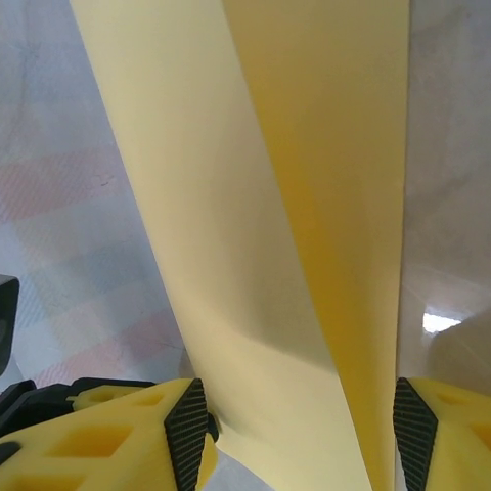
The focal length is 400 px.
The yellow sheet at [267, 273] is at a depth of 11 centimetres.
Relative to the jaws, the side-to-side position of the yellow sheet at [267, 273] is 1 centimetre to the left.
